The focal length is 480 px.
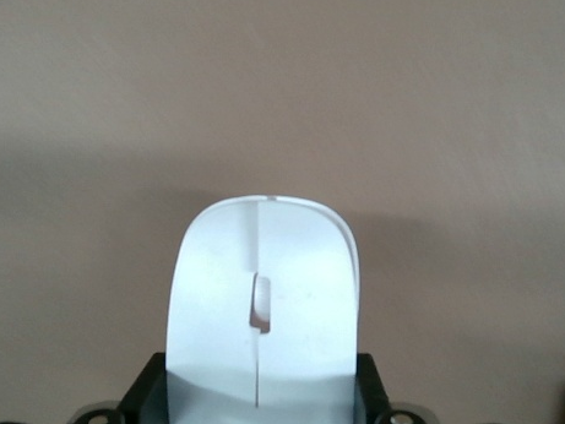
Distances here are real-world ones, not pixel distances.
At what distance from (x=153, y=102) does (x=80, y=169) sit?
0.148 ft

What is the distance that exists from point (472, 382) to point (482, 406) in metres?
0.012

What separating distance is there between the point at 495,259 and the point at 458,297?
0.074 ft

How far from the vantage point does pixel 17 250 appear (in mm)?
219

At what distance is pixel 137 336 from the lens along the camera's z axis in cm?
21.8

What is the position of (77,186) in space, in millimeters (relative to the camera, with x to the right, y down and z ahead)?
(-91, -11, 214)

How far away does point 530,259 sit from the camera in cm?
20.1

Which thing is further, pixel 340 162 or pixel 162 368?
pixel 340 162

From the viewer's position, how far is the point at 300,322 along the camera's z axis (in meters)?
0.131

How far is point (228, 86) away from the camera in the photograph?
20.4cm

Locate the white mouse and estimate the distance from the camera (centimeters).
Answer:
[261, 308], 13.2 centimeters

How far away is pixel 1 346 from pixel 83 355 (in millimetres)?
40

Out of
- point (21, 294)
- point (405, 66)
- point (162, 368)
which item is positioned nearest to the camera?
point (162, 368)

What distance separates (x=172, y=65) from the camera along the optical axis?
0.673 feet

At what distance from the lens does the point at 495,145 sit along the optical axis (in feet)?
0.648

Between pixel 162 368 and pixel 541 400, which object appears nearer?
pixel 162 368

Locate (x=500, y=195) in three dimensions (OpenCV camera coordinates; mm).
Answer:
(93, -7, 199)

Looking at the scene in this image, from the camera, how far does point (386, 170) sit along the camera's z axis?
7.96 inches
